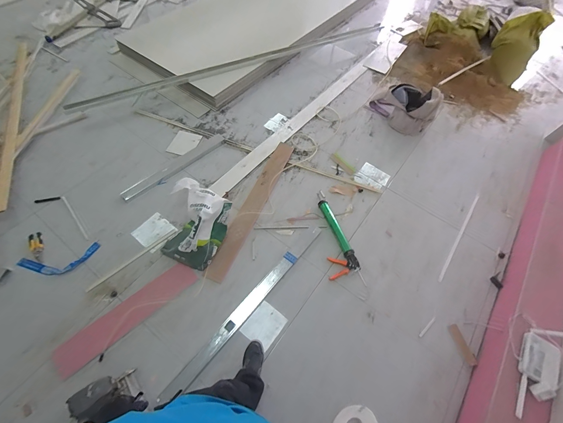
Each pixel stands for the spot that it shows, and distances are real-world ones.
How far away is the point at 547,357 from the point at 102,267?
2011 mm

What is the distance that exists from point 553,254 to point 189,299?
1.826 metres

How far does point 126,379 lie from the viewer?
1082 mm

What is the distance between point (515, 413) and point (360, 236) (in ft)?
3.105

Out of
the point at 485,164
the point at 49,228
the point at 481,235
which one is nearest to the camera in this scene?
the point at 49,228

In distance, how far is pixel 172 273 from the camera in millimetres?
1395

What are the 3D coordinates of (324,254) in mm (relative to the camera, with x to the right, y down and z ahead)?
(243, 241, 1537)

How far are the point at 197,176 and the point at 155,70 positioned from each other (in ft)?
3.798

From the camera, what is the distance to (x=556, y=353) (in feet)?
3.576

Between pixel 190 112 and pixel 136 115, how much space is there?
36.1 cm

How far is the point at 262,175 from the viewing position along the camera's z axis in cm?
178.7

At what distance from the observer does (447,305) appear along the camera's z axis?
55.72 inches

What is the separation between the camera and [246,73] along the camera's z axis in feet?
7.001

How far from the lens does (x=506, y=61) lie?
2042 millimetres

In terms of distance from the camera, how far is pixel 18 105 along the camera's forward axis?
1.642 meters

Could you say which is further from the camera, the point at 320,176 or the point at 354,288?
the point at 320,176

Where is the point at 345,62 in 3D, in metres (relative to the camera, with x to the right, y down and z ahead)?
(0.539, -1.248, 2.297)

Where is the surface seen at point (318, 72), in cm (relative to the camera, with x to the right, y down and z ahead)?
(30.0, -112.7, 223.0)

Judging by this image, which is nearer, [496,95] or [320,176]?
[320,176]

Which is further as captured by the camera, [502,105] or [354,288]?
[502,105]

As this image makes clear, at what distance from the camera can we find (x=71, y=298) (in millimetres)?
1297

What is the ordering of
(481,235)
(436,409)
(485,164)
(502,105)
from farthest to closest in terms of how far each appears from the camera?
1. (502,105)
2. (485,164)
3. (481,235)
4. (436,409)

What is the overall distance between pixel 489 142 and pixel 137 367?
2.462m
